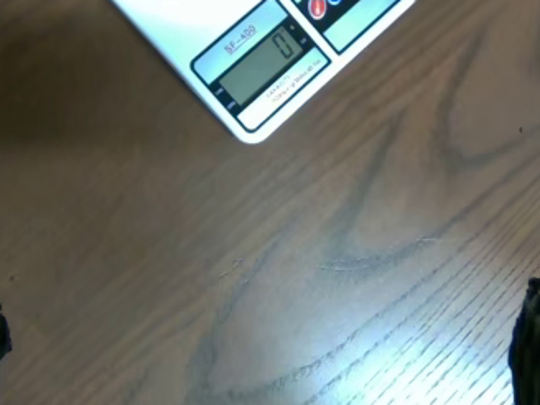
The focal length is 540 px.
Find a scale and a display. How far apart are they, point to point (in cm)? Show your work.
Scale: at (260, 2), depth ≈ 31.9 cm
Display: at (279, 50), depth ≈ 32.0 cm
Gap in the image plane ≈ 3.0 cm
Depth gap = 32.0 - 31.9 = 0.1 cm
Total distance = sqrt(gap in the image plane^2 + depth gap^2) = sqrt(3.0^2 + 0.1^2) = 3.0 cm
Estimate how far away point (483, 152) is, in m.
0.341
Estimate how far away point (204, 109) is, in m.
0.330
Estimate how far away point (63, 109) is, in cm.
32.2
